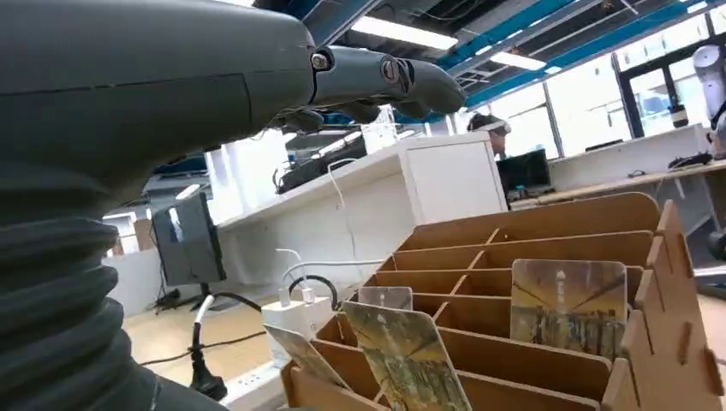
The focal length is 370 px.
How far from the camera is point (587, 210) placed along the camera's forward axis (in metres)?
0.258

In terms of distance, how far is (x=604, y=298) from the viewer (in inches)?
6.90

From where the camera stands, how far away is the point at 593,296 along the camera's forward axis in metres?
0.180

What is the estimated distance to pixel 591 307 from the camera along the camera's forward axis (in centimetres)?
18.0

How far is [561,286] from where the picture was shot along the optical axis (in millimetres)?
195

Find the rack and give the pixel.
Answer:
[548, 248]

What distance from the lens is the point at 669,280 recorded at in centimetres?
18.8

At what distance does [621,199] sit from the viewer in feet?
0.783
